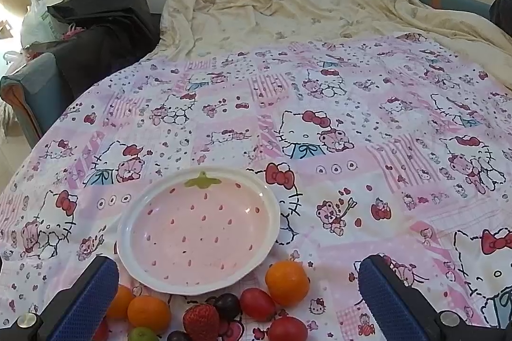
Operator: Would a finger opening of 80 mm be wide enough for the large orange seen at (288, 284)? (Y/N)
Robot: Y
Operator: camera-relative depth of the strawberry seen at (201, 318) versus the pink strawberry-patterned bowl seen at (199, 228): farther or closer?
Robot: closer
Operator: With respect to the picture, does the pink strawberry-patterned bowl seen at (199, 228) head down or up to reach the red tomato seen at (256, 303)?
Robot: down
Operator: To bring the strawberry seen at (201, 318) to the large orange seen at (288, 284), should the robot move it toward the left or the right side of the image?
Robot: right
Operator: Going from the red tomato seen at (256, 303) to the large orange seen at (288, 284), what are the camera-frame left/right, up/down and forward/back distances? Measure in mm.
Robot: 29 mm right, 19 mm up and 1 mm back
